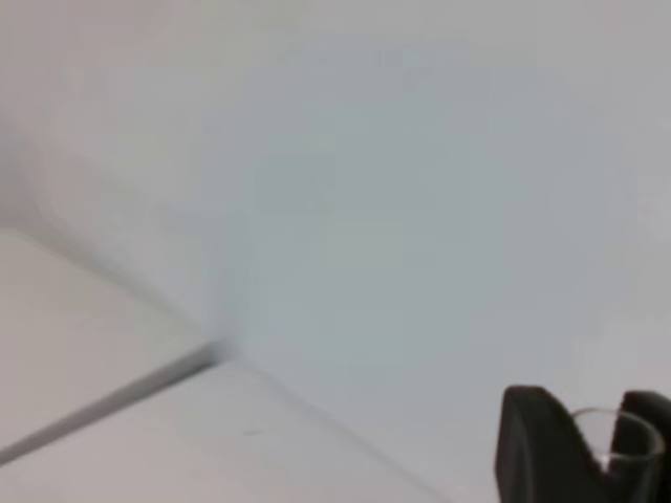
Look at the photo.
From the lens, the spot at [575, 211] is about 41 centimetres away.
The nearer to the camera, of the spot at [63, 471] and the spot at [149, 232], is the spot at [63, 471].
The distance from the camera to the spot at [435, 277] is 49 centimetres.
